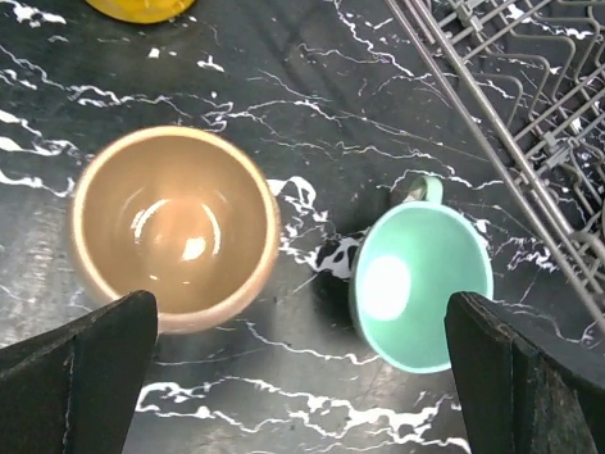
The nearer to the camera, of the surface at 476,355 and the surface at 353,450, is the surface at 476,355.
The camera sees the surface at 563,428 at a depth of 7.8 cm.
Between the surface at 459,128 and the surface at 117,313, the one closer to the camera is the surface at 117,313.
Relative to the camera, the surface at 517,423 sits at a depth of 9.6 cm.
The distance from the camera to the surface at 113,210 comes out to 25.3 cm.
